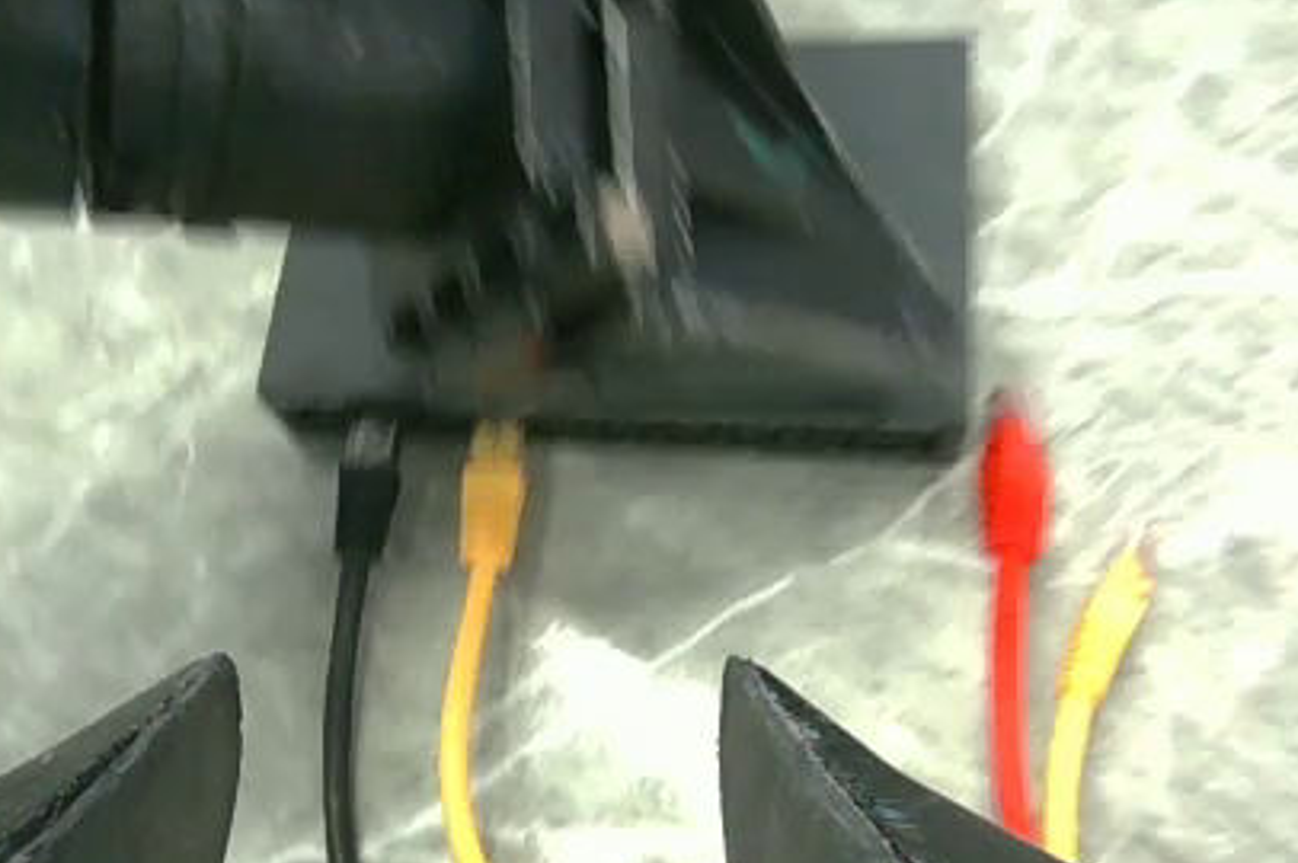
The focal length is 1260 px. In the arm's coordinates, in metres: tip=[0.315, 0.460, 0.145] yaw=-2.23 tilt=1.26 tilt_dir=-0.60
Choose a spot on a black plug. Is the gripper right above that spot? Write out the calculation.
Black plug: at (369, 468)
Going straight down, the gripper lands at: (611, 848)
Offset right in the image ≈ -0.050 m
Offset up in the image ≈ 0.081 m
Image right, in the arm's axes = (cos(yaw), sin(yaw)) = (cos(-2.23), sin(-2.23)) = (-0.612, -0.790)
Image up, in the arm's axes = (-sin(yaw), cos(yaw)) = (0.790, -0.612)
Move = offset right × image right + offset up × image up = -0.050 × (-0.612, -0.790) + 0.081 × (0.790, -0.612) = (0.095, -0.010) m
Goal = tip + move = (0.315, 0.460) + (0.095, -0.010) = (0.410, 0.450) m
Length of the move = √(0.095² + (-0.010)²) = 0.096 m
Lined up (within 0.02 m)? 0.096 ≥ 0.02, so no
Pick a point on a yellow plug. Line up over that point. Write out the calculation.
Yellow plug: at (493, 487)
Going straight down, the gripper lands at: (611, 848)
Offset right in the image ≈ -0.023 m
Offset up in the image ≈ 0.077 m
Image right, in the arm's axes = (cos(yaw), sin(yaw)) = (cos(-2.23), sin(-2.23)) = (-0.612, -0.790)
Image up, in the arm's axes = (-sin(yaw), cos(yaw)) = (0.790, -0.612)
Move = offset right × image right + offset up × image up = -0.023 × (-0.612, -0.790) + 0.077 × (0.790, -0.612) = (0.075, -0.029) m
Goal = tip + move = (0.315, 0.460) + (0.075, -0.029) = (0.390, 0.431) m
Length of the move = √(0.075² + (-0.029)²) = 0.080 m
Already lined up (within 0.02 m)? 0.080 ≥ 0.02, so no
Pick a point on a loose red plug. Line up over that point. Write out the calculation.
Loose red plug: at (1011, 477)
Going straight down, the gripper lands at: (611, 848)
Offset right in the image ≈ 0.087 m
Offset up in the image ≈ 0.072 m
Image right, in the arm's axes = (cos(yaw), sin(yaw)) = (cos(-2.23), sin(-2.23)) = (-0.612, -0.790)
Image up, in the arm's axes = (-sin(yaw), cos(yaw)) = (0.790, -0.612)
Move = offset right × image right + offset up × image up = 0.087 × (-0.612, -0.790) + 0.072 × (0.790, -0.612) = (0.004, -0.113) m
Goal = tip + move = (0.315, 0.460) + (0.004, -0.113) = (0.319, 0.347) m
Length of the move = √(0.004² + (-0.113)²) = 0.113 m
Already lined up (within 0.02 m)? 0.113 ≥ 0.02, so no
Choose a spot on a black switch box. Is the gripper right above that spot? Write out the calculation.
Black switch box: at (909, 148)
Going straight down, the gripper lands at: (611, 848)
Offset right in the image ≈ 0.074 m
Offset up in the image ≈ 0.149 m
Image right, in the arm's axes = (cos(yaw), sin(yaw)) = (cos(-2.23), sin(-2.23)) = (-0.612, -0.790)
Image up, in the arm's axes = (-sin(yaw), cos(yaw)) = (0.790, -0.612)
Move = offset right × image right + offset up × image up = 0.074 × (-0.612, -0.790) + 0.149 × (0.790, -0.612) = (0.072, -0.150) m
Goal = tip + move = (0.315, 0.460) + (0.072, -0.150) = (0.387, 0.310) m
Length of the move = √(0.072² + (-0.150)²) = 0.166 m
Lined up (within 0.02 m)? 0.166 ≥ 0.02, so no
